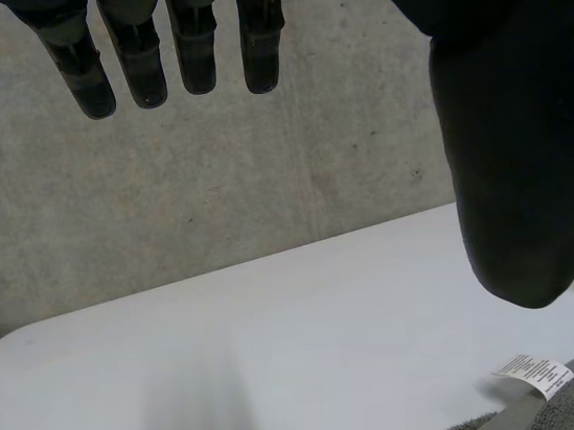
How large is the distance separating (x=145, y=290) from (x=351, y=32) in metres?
0.55

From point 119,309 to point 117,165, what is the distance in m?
0.23

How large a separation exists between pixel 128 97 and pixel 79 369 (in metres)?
0.39

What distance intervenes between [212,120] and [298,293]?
0.31 metres

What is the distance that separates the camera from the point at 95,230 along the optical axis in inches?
25.71

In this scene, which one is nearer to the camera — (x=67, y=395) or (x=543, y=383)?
(x=543, y=383)

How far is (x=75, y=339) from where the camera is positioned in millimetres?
582

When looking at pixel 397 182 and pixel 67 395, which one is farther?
pixel 397 182

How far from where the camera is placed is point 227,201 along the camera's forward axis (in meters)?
0.70

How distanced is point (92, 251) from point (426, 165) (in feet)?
2.00

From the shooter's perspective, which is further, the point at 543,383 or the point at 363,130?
the point at 363,130

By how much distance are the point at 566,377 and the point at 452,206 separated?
20.08 inches

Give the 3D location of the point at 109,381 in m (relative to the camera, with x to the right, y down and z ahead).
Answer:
(-0.216, 0.202, 0.484)

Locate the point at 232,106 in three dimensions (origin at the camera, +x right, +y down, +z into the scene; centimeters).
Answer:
(-8.8, -17.4, 66.1)

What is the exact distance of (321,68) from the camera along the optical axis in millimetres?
682

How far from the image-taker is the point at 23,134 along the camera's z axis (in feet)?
1.95

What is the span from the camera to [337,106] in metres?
0.70

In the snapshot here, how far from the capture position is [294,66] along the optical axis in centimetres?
67.0

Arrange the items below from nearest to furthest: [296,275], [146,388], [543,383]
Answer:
[543,383] < [146,388] < [296,275]

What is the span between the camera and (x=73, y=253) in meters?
0.65

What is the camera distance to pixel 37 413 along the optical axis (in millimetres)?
450

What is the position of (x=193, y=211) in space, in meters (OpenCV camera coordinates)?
(-0.157, -0.006, 0.687)

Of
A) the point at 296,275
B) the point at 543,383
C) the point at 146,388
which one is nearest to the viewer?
the point at 543,383
